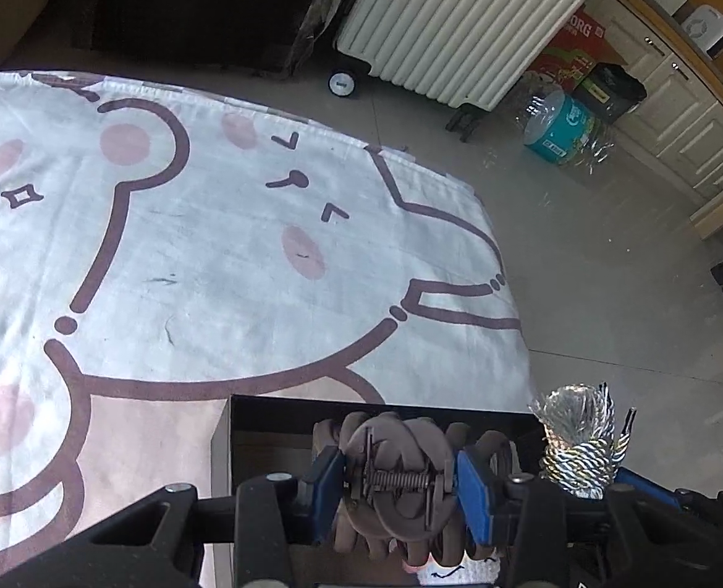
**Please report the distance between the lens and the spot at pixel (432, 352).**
Roughly 33.5 centimetres.

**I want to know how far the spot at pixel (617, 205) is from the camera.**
Roughly 114.0 centimetres.

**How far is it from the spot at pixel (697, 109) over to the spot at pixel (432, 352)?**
Roughly 172.4 centimetres.

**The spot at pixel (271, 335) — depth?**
Roughly 28.8 centimetres.

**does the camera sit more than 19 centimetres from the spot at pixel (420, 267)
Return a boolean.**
True

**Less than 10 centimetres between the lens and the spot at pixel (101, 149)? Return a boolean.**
False

